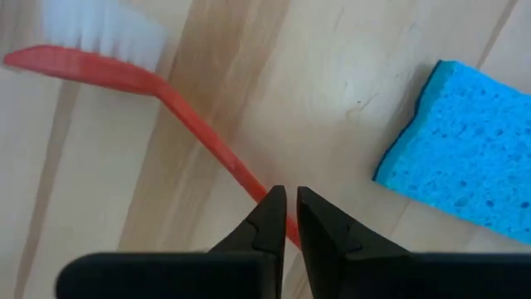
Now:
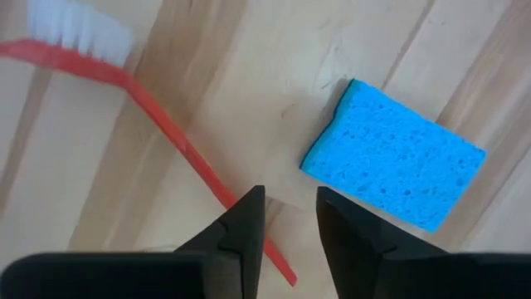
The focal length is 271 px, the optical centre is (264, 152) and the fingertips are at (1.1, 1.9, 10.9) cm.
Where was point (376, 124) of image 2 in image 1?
[476, 117]
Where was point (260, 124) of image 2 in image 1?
[320, 129]
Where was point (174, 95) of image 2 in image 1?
[214, 101]
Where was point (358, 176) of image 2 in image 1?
[454, 186]
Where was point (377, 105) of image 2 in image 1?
[477, 90]
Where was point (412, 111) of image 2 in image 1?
[527, 95]
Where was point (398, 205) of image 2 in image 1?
[512, 222]
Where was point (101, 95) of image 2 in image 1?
[133, 106]
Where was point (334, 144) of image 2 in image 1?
[421, 146]
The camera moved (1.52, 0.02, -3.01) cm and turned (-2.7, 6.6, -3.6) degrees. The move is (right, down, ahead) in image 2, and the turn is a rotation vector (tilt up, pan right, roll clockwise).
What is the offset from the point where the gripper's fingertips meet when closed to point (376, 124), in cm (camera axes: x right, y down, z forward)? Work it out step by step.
Same point in image 1: (476, 117)
Lens distortion: small
Without the rotation = (476, 117) rotated by (2.7, -6.6, 3.6) degrees = (433, 119)
Parallax in x = 433 − 376 = 57 px
Pixels from centre = 433 − 264 = 169 px
Depth = (focal length × move right − pixels from centre × move ahead) / parallax = (271 × 1.52 − 169 × (-3.01)) / 57 = (411.92 − (-508.69)) / 57 = 920.61 / 57 = 16.2 cm
Right of the camera = (x − centre x) × depth / focal length = (376 − 264) × 16.2 / 271 = 6.7 cm
Down from the camera = (y − centre y) × depth / focal length = (124 − 152) × 16.2 / 271 = -1.7 cm
Offset = (right, down, depth) − fingertips = (6.7, -1.7, 16.2) − (1.1, 1.9, 10.9) = (5.6, -3.6, 5.3) cm
Is that point where the fingertips would close? no
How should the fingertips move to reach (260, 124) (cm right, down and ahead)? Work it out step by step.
Same point in image 1: (320, 129)
Lens distortion: small
Without the rotation = (320, 129) rotated by (2.7, -6.6, 3.6) degrees = (290, 119)
Parallax in x = 290 − 260 = 30 px
Pixels from centre = 290 − 264 = 26 px
Depth = (focal length × move right − pixels from centre × move ahead) / parallax = (271 × 1.52 − 26 × (-3.01)) / 30 = (411.92 − (-78.26)) / 30 = 490.18 / 30 = 16.3 cm
Right of the camera = (x − centre x) × depth / focal length = (260 − 264) × 16.3 / 271 = -0.2 cm
Down from the camera = (y − centre y) × depth / focal length = (124 − 152) × 16.3 / 271 = -1.7 cm
Offset = (right, down, depth) − fingertips = (-0.2, -1.7, 16.3) − (1.1, 1.9, 10.9) = (-1.3, -3.6, 5.4) cm
Is that point where the fingertips would close? no
